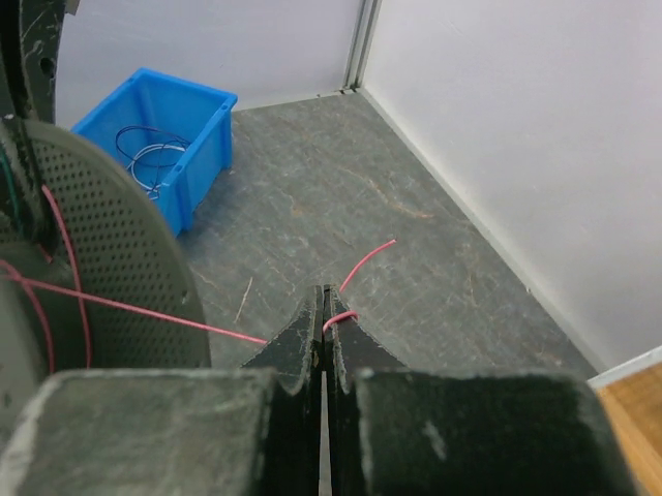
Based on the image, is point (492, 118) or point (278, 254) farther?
point (492, 118)

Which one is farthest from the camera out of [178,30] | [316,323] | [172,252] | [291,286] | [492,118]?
[178,30]

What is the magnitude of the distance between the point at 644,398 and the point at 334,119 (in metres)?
0.65

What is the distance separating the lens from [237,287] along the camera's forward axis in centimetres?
52.4

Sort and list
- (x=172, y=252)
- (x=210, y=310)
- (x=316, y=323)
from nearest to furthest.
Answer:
(x=316, y=323)
(x=172, y=252)
(x=210, y=310)

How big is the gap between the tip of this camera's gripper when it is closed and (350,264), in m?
0.43

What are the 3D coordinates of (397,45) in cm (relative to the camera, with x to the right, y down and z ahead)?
(12.8, -37.9, 75.1)

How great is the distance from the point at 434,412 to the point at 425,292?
551mm

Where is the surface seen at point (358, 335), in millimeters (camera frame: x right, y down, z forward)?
(7, 21, 98)

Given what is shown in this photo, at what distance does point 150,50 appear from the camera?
2.166 feet

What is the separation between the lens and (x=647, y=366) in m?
0.26

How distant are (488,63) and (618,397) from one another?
1.675 feet

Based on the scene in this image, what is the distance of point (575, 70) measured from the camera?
49.0 cm

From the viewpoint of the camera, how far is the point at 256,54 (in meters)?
0.75

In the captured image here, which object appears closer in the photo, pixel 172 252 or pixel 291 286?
pixel 172 252

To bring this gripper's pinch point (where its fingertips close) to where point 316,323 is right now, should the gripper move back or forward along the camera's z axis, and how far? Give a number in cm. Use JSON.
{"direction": "back", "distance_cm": 3.9}

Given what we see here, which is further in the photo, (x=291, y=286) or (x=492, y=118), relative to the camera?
(x=492, y=118)

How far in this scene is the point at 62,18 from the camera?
192 millimetres

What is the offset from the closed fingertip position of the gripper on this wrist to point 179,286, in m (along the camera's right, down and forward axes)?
(-0.056, -0.003, 0.009)

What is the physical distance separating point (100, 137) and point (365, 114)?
0.47 m

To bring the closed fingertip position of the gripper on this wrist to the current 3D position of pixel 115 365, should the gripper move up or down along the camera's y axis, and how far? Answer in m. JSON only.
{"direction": "down", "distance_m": 0.033}

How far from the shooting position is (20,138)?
170 mm

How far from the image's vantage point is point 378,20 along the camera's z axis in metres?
0.78

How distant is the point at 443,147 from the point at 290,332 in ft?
2.24

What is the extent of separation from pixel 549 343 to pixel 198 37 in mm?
728

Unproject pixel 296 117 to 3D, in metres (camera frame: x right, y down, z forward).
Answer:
(-0.062, -0.246, 0.757)

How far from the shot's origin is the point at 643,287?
1.598ft
